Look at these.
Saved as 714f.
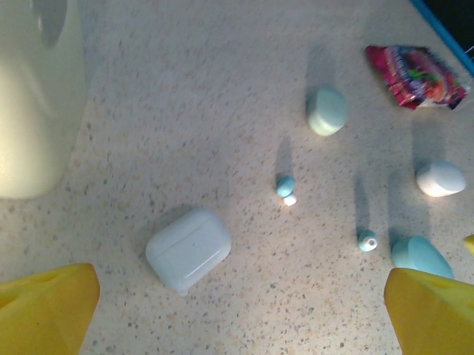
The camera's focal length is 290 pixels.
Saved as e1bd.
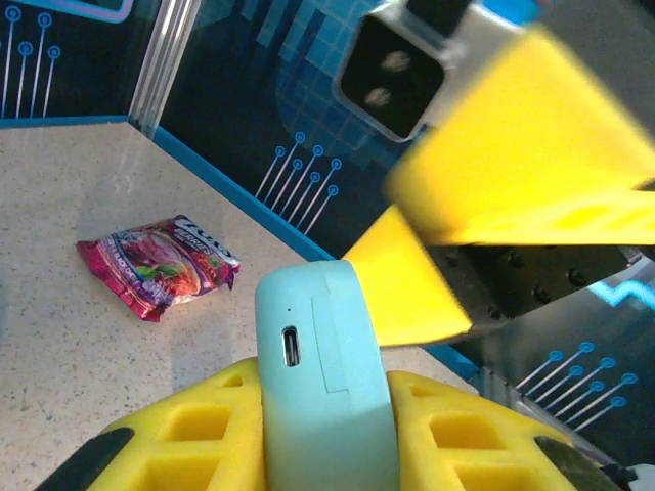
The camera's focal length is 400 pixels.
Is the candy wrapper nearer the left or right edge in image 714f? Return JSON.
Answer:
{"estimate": "right"}
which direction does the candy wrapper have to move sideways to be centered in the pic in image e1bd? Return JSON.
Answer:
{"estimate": "right"}
